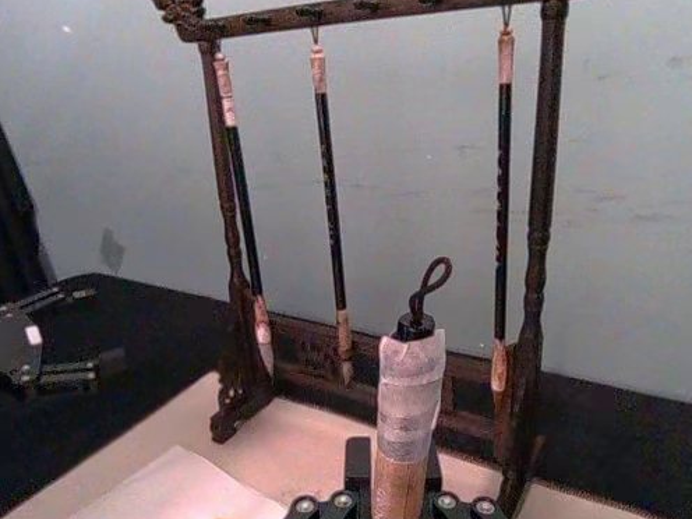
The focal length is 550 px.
Question: How much farther away does the spot at (620, 507) sit than the spot at (501, 151)?
Answer: 6.8 centimetres

Question: Estimate the camera's range to the spot at (309, 459).
Answer: 46.0 centimetres

Question: Estimate the real-world distance between the spot at (620, 507) and the spot at (410, 103).
Answer: 38.1 centimetres

Question: Need the farther of the spot at (424, 427) and the spot at (542, 447) from the camera.
Answer: The spot at (542, 447)

